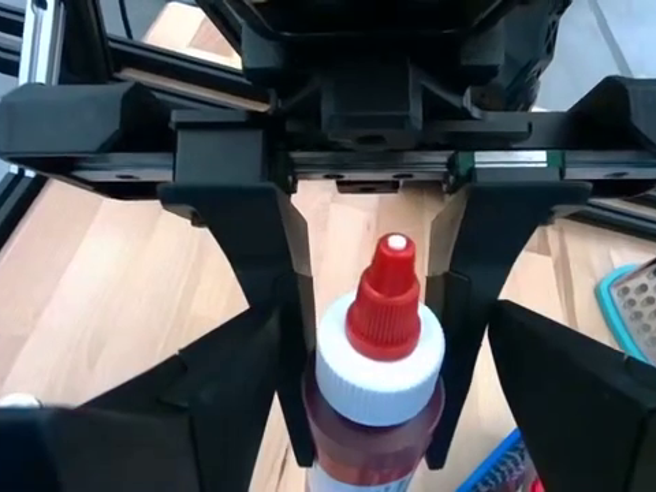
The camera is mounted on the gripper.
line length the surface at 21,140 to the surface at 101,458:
9 centimeters
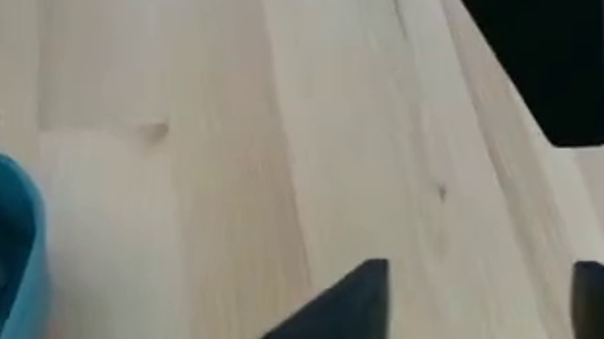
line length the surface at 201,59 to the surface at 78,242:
10 centimeters
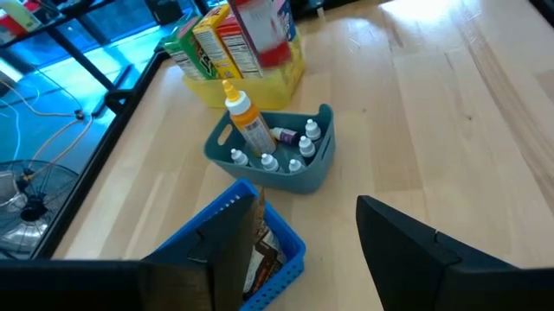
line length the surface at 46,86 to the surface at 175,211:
438 centimeters
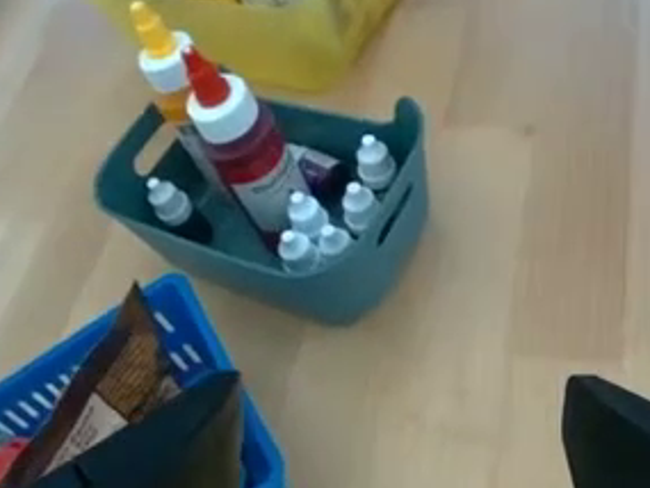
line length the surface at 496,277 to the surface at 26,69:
41 centimeters
